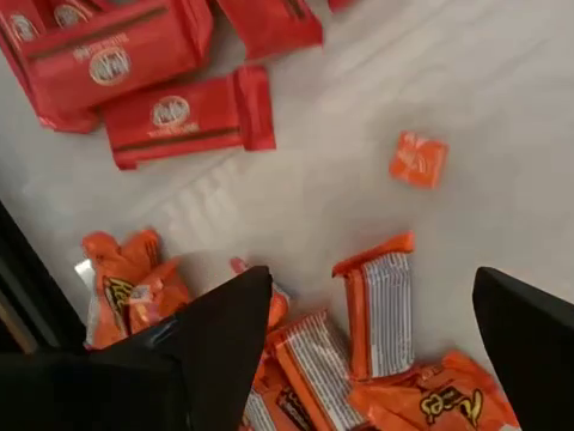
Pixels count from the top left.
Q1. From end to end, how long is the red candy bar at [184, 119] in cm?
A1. I'd put the red candy bar at [184, 119] at 8.1 centimeters.

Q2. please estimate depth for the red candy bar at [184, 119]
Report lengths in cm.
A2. I'd say 18.4 centimeters.

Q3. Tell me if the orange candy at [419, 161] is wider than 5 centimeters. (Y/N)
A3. N

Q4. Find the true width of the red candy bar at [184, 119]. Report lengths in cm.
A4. Around 3.1 centimeters across.

